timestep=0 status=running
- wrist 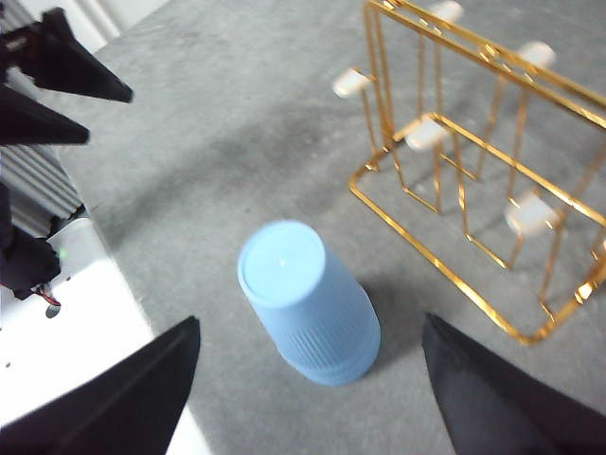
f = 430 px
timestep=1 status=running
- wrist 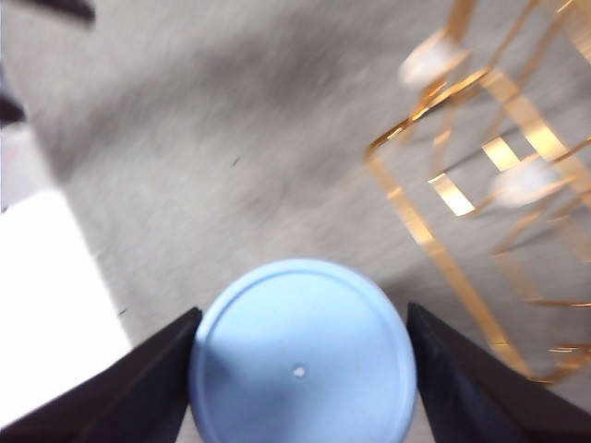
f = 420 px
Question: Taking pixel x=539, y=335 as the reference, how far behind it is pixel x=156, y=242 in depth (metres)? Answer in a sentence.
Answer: The front-to-back separation from pixel x=539, y=335 back to pixel x=156, y=242 is 0.055 metres.

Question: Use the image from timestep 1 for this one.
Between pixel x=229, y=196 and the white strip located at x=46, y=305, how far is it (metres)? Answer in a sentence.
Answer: A string stretched from the white strip located at x=46, y=305 to pixel x=229, y=196 would measure 0.185 metres.

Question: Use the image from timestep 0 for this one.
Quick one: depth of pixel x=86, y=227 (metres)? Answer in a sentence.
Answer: The camera sees pixel x=86, y=227 at a depth of 0.529 metres.

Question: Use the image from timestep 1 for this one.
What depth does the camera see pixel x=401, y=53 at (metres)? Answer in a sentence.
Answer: Pixel x=401, y=53 appears at a camera distance of 0.378 metres.

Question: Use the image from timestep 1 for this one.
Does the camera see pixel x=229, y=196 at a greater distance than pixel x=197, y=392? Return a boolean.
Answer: True

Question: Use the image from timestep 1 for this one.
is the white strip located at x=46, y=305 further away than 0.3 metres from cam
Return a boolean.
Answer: True

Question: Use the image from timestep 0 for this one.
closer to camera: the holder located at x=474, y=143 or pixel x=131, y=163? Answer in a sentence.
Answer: The holder located at x=474, y=143 and pixel x=131, y=163 differ in depth, and the closer of them is the holder located at x=474, y=143.

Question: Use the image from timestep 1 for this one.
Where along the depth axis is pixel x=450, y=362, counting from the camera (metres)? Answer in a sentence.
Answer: Pixel x=450, y=362 sits 0.090 metres from the camera.

